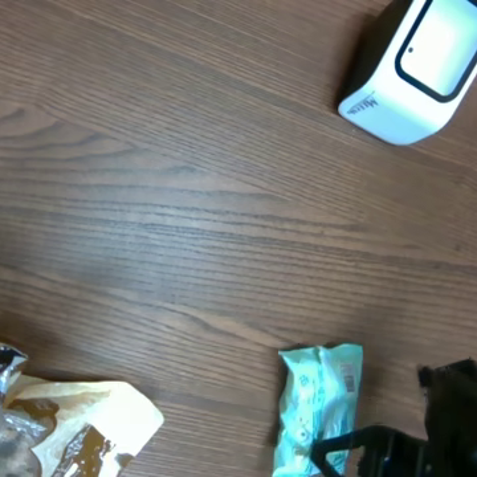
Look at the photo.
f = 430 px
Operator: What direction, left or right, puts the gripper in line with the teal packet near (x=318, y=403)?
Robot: right
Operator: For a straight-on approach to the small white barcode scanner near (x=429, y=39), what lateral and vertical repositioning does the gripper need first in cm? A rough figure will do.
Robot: right 20, then up 7
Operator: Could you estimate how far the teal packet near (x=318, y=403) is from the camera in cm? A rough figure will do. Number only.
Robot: 40
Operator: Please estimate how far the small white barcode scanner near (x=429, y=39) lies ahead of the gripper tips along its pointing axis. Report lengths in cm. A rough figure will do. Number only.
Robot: 33
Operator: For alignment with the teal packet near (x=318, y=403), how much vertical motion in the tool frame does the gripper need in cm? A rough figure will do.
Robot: down 24
